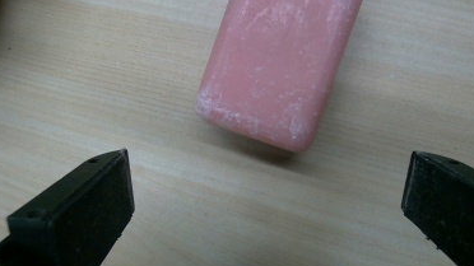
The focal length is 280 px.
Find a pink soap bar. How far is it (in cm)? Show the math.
Position in the image: (280, 60)
Endpoints: (218, 31), (336, 73)
Span in the image = √((336 - 218)² + (73 - 31)²) = 125 px
Actual span ≈ 5.0 cm
Distance = focal length × actual span / span in the image = 280 × 5.0 / 125 = 11.2 cm
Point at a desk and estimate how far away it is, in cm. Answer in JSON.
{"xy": [165, 211], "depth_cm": 15.2}
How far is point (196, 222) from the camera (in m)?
0.149
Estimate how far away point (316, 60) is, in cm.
10.6
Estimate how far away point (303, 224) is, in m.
0.139
